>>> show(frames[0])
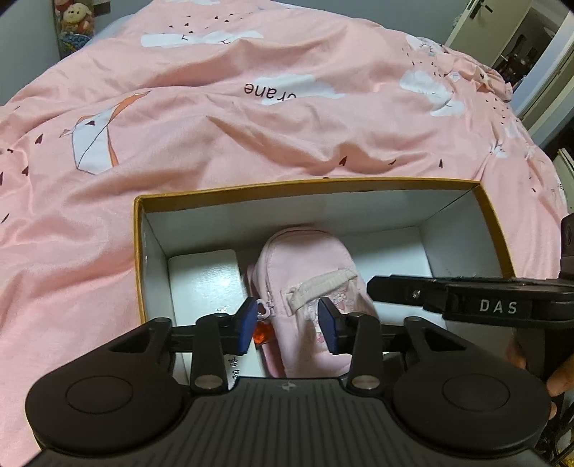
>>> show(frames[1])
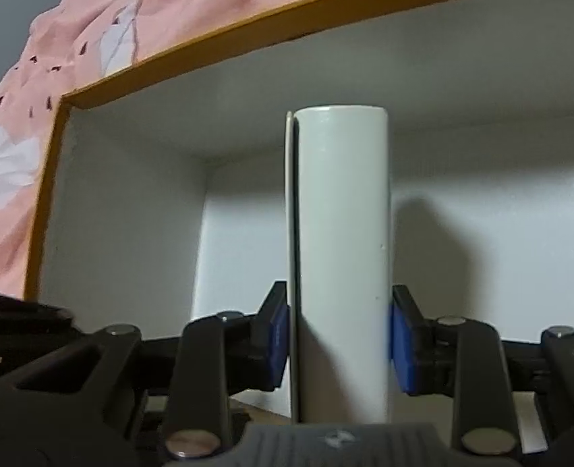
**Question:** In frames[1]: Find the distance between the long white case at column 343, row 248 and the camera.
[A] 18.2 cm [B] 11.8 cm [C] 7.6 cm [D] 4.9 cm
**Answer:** [B] 11.8 cm

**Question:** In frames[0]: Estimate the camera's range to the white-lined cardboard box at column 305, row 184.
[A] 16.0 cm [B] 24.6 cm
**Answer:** [A] 16.0 cm

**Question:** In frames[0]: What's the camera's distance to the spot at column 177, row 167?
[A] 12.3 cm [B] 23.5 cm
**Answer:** [B] 23.5 cm

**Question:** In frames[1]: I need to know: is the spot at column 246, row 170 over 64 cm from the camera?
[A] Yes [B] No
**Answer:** [B] No

